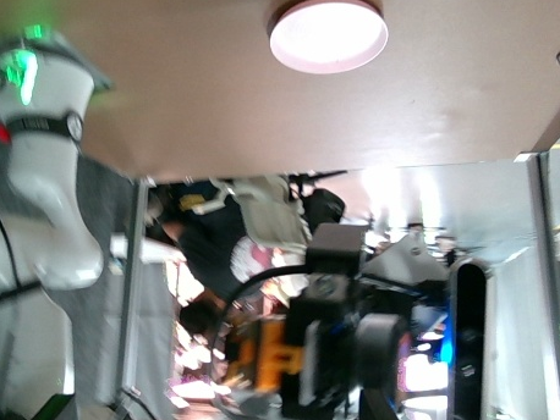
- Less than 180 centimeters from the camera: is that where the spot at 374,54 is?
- Yes
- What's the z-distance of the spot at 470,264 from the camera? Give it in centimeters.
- 30.5 centimeters, roughly.
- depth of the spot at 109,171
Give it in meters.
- The spot at 109,171 sits about 1.515 meters away.
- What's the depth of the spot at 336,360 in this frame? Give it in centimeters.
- About 23.9 centimeters.
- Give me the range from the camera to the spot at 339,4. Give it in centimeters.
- Depth: 70.6 centimeters.
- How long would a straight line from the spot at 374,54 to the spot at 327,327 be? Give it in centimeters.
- About 66.9 centimeters.
